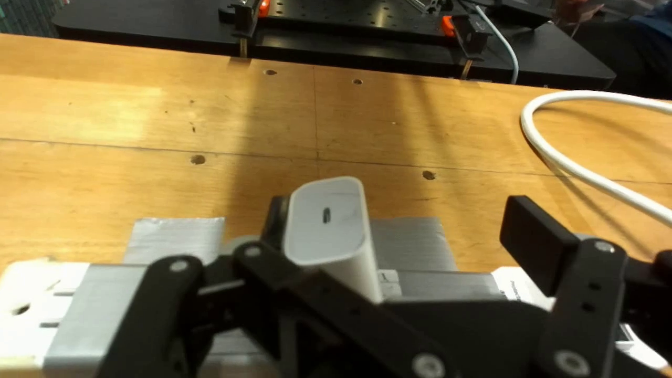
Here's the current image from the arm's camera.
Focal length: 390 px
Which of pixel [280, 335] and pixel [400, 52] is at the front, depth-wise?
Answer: pixel [280, 335]
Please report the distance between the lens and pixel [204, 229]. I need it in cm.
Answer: 21.7
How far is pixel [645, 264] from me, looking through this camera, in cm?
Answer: 11.5
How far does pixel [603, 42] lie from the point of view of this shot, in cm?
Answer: 103.7
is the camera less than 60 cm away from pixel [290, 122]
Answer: Yes
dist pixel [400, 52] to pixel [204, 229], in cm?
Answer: 30.0
